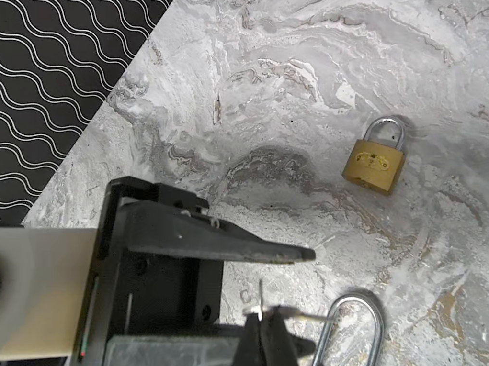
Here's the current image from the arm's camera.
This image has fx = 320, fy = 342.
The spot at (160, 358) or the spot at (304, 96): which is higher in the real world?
spot at (160, 358)
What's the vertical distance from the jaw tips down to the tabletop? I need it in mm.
211
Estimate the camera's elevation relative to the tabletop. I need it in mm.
305
